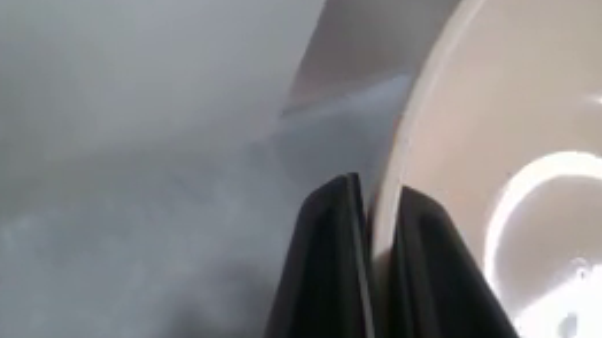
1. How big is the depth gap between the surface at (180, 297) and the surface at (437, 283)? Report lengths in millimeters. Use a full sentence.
Taking the surface at (437, 283) as the reference, the surface at (180, 297) is farther away by 655mm.
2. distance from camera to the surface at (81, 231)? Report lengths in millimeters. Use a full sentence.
The surface at (81, 231) has a depth from the camera of 743mm.
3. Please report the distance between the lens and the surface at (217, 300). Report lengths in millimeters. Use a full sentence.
By my estimate, the surface at (217, 300) is 757mm from the camera.
